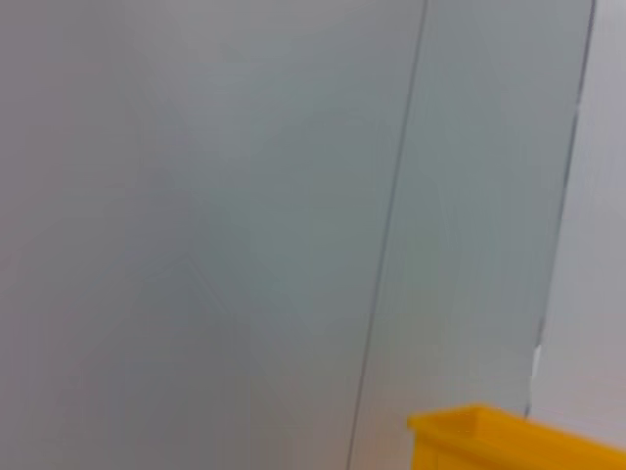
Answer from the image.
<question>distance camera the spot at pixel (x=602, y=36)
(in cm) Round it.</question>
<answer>about 88 cm</answer>
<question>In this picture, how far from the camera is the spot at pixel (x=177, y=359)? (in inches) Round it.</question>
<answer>about 18 in</answer>
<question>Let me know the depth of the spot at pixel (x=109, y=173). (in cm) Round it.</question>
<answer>about 39 cm</answer>
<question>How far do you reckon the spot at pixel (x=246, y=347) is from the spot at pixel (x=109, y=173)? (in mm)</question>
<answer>about 184 mm</answer>
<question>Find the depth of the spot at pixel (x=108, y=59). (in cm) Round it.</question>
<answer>about 38 cm</answer>
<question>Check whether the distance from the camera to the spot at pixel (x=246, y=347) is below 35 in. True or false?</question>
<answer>true</answer>
